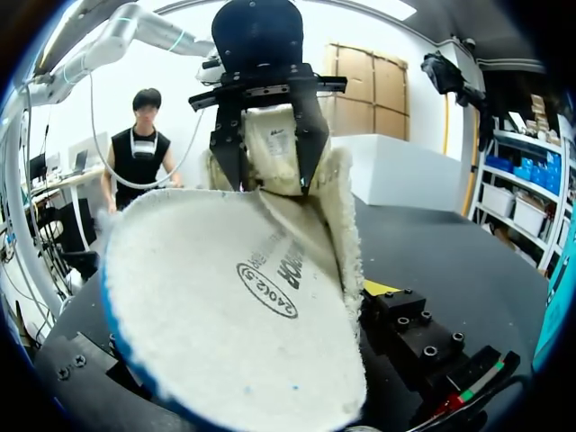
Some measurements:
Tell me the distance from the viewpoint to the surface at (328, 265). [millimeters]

Approx. 91 mm

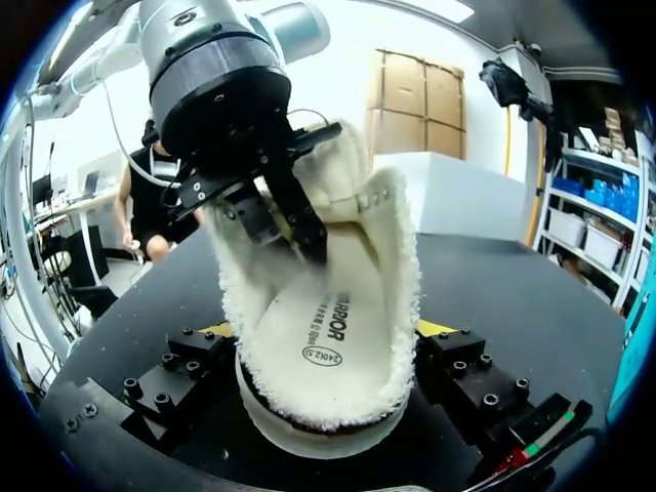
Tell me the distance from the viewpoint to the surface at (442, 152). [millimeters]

Approx. 1347 mm

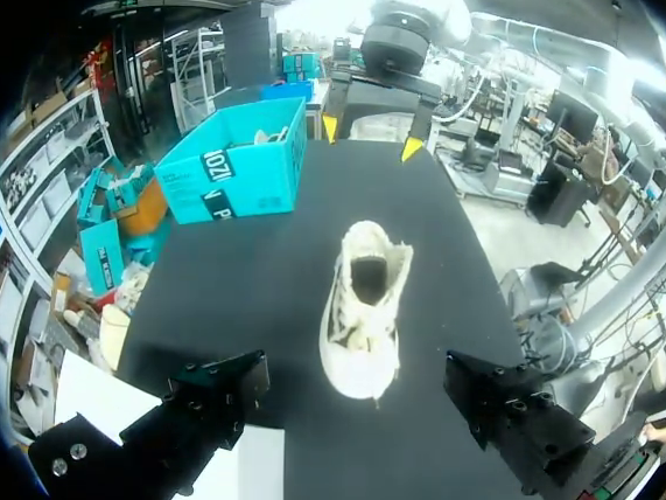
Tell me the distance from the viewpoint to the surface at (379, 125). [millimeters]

Approx. 1291 mm

